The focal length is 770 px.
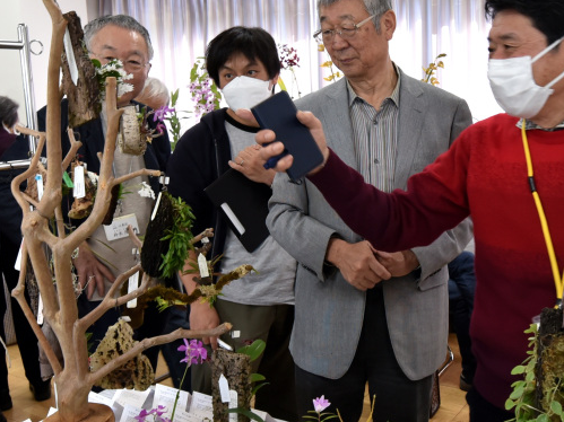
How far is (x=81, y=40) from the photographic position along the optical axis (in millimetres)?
1267

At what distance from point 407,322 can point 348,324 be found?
14 centimetres

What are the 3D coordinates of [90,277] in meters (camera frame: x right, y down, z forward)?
(-0.61, 0.21, 2.42)

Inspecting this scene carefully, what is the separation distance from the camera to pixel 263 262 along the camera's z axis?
230 cm

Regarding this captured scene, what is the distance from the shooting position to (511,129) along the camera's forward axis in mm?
1598

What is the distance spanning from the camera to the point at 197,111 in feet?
9.83

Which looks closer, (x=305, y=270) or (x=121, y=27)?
(x=305, y=270)

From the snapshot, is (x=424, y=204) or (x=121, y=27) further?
(x=121, y=27)

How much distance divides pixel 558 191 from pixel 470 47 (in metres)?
4.29

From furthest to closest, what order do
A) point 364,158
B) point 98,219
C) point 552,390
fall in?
point 364,158 → point 98,219 → point 552,390

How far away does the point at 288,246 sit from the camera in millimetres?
1885

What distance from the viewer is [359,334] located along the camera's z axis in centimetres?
187

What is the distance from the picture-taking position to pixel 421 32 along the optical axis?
18.8 ft

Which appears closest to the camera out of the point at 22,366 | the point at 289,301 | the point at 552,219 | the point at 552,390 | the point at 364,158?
the point at 552,390

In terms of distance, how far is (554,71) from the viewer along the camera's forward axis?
151cm

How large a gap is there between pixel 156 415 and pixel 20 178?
0.53 m

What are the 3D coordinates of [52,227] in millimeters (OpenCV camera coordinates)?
(-584, 43, 1922)

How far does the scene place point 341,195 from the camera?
1.62 meters

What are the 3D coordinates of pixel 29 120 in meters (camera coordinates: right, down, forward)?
(-0.77, -0.27, 2.33)

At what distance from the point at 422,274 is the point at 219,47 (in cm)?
93

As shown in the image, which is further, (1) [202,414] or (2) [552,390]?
(1) [202,414]

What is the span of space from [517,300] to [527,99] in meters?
0.39

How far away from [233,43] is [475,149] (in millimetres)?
906
